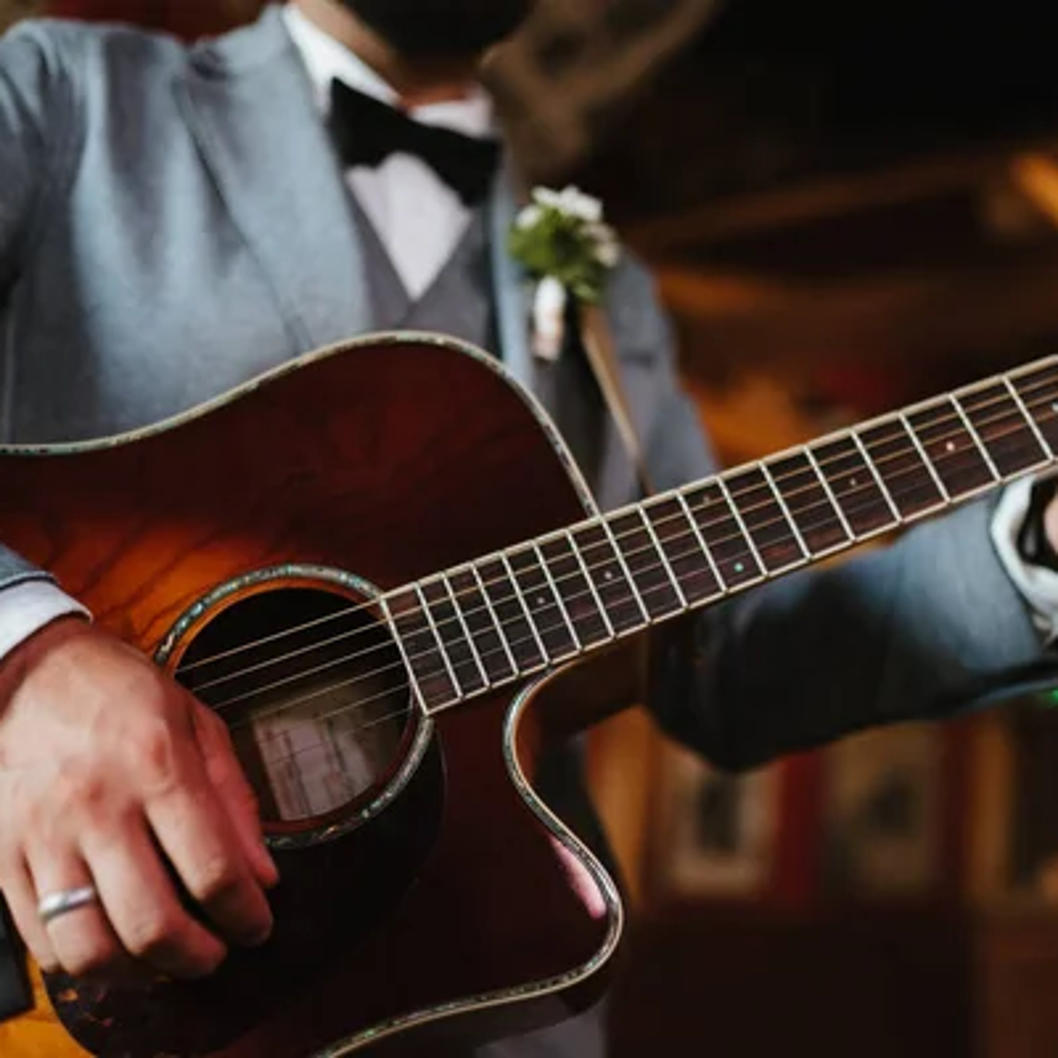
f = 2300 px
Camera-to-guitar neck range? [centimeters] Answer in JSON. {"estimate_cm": 104}
